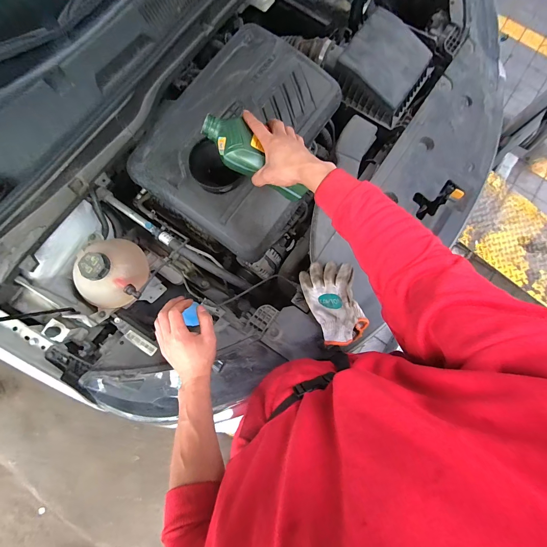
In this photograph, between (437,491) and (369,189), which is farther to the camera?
(369,189)

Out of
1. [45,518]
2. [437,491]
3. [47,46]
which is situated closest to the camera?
[437,491]

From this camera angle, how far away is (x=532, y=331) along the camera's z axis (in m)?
0.241

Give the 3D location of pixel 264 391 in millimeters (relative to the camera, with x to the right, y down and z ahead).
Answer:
(-17, 230, 557)

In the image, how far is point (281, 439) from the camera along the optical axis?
381mm

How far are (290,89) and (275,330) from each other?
607mm

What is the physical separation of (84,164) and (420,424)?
0.730m

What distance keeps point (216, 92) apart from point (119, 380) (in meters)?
0.698

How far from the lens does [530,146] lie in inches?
69.59

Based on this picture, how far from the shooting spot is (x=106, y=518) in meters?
1.563

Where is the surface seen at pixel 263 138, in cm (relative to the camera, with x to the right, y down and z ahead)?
(-1.8, -23.6, 50.0)

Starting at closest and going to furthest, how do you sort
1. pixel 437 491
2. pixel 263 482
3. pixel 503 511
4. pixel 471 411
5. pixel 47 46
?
pixel 503 511
pixel 437 491
pixel 471 411
pixel 263 482
pixel 47 46

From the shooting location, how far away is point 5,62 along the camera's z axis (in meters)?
0.548

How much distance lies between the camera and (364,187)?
1.395 feet

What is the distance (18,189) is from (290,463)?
2.268 ft

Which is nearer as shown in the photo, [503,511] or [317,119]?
[503,511]

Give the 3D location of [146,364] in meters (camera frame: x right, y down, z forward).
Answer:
(-0.265, 0.190, 0.595)

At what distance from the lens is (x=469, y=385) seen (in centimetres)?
24.7

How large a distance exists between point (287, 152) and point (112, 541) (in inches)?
83.95

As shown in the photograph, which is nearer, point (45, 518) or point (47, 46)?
point (47, 46)

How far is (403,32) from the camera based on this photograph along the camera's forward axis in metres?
0.793

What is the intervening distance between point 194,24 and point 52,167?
1.458 ft

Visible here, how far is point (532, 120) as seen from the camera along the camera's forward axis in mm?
1694
